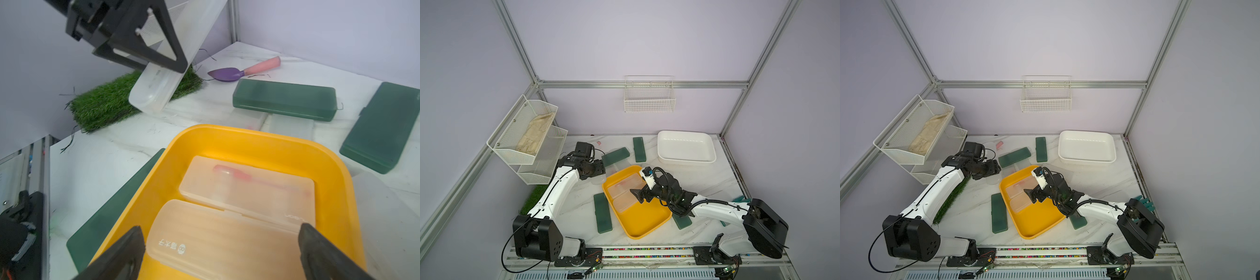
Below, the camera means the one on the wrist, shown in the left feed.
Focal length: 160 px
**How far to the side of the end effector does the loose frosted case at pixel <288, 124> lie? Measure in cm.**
right: 13.7 cm

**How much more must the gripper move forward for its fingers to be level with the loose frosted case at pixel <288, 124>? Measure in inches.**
about 9.6 in

